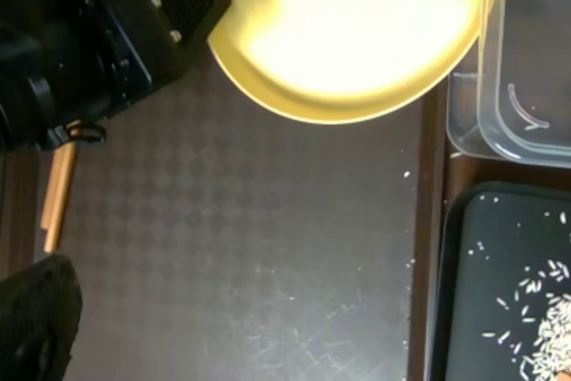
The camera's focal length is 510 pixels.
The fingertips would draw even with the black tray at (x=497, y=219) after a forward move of 6.6 inches.
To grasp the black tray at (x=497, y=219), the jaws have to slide right.
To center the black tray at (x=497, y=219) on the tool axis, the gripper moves 3.8 inches right and 4.0 inches down.
